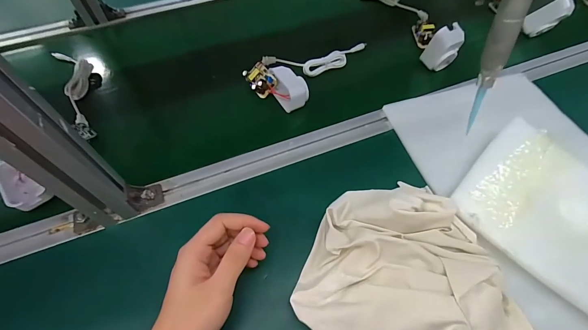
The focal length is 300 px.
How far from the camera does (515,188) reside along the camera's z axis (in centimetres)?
34.7

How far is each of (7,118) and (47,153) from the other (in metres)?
0.042

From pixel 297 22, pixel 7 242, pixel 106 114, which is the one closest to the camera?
pixel 7 242

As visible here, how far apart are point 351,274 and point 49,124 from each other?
0.288 metres

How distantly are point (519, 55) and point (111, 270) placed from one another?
30.28 inches

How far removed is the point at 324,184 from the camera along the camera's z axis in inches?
16.40

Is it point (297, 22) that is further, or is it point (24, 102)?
point (297, 22)

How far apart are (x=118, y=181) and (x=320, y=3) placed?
1.881 ft

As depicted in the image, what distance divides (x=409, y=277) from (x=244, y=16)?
661 mm

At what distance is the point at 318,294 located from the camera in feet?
0.920

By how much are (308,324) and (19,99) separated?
0.952 feet

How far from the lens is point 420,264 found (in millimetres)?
287

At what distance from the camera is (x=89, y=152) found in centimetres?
29.1

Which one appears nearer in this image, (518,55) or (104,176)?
(104,176)

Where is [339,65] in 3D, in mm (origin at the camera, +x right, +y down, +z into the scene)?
(77, -169, 506)

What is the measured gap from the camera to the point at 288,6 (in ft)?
2.257

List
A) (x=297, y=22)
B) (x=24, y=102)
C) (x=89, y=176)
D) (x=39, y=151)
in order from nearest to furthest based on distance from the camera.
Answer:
(x=24, y=102), (x=39, y=151), (x=89, y=176), (x=297, y=22)

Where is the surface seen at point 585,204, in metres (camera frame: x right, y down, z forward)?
(0.347, 0.048, 0.354)

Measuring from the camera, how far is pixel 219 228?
0.278m

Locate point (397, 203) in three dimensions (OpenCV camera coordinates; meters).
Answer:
(0.110, 0.041, 0.314)

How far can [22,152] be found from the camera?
23.7cm

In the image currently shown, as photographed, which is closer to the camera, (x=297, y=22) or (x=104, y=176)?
(x=104, y=176)

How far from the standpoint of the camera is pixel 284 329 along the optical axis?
0.307 meters
